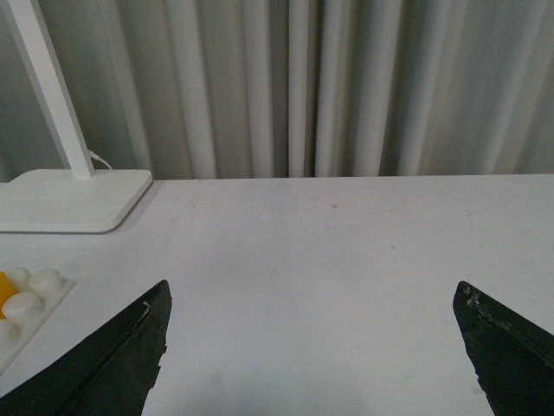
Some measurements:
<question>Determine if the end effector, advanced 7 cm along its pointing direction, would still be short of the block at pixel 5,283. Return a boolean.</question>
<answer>True</answer>
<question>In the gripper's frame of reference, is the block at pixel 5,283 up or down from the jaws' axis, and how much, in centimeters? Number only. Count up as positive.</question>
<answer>-15</answer>
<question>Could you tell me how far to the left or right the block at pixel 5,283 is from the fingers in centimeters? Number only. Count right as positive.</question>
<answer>-26</answer>
